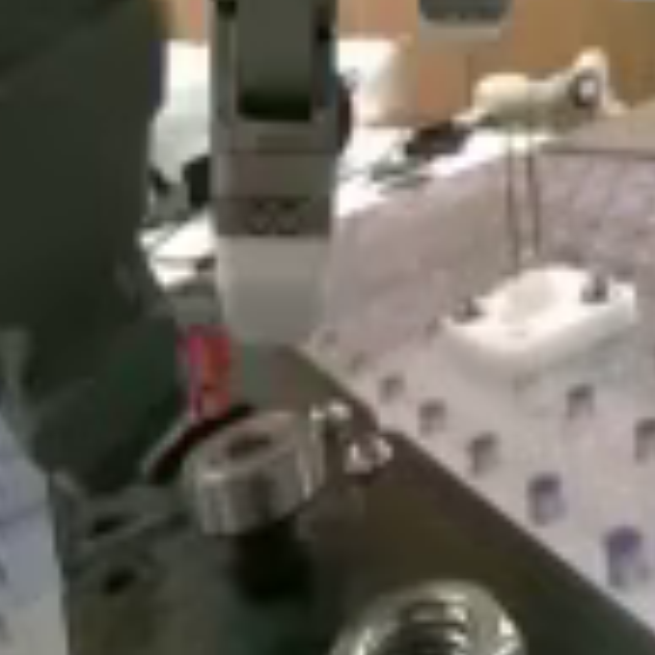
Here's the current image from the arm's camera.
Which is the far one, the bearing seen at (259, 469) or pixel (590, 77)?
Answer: Pixel (590, 77) is further.
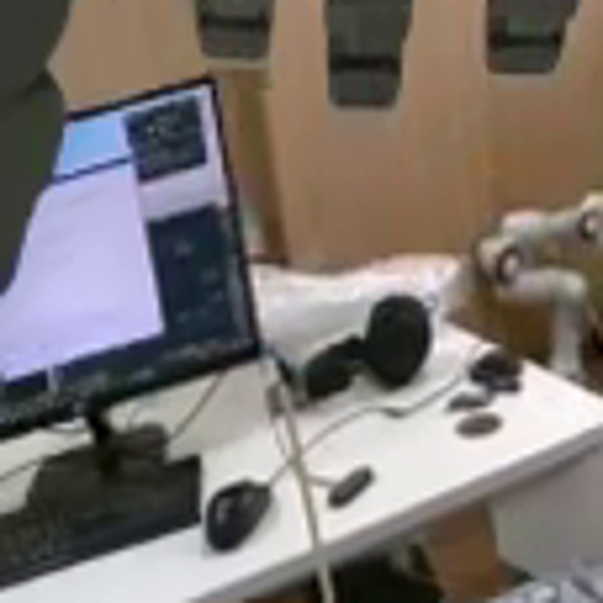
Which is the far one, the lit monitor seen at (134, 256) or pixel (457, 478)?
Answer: The lit monitor seen at (134, 256) is further.
